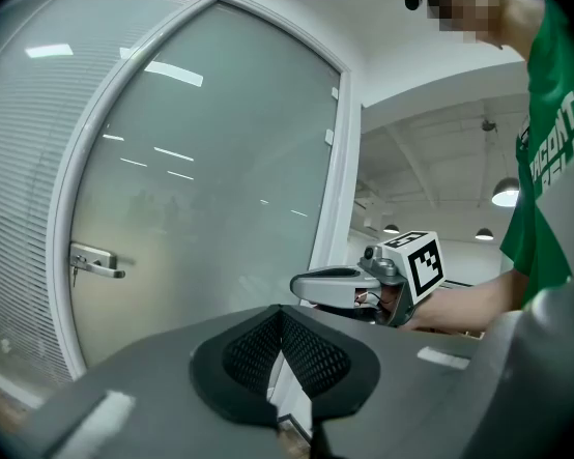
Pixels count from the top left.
Comparing how far pixel (158,279) and pixel (299,209) are from the camera, the nearer is pixel (158,279).
Comparing how far pixel (210,182) and pixel (361,244) are from the camera, the nearer is pixel (210,182).
Comparing how far pixel (407,174) and pixel (319,314) are from the camera, the nearer is pixel (319,314).
Along the camera's viewing axis, pixel (235,192) is 496 mm out.
